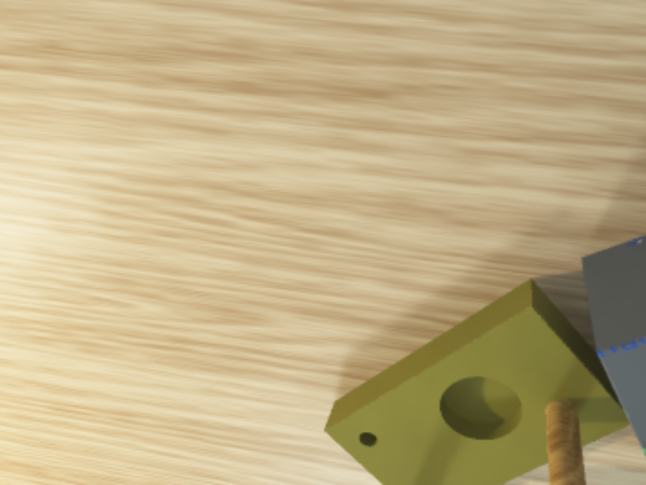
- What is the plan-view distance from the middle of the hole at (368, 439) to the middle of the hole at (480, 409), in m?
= 0.06
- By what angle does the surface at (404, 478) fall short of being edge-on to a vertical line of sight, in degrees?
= 90
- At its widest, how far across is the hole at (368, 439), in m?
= 0.01
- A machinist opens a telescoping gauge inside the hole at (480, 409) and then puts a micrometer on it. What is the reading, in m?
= 0.04
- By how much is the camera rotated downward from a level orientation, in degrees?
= 59
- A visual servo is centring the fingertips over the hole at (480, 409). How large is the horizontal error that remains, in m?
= 0.08
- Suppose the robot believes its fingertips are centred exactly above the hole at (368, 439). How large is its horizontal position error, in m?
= 0.11
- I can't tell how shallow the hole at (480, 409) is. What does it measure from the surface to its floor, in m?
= 0.01
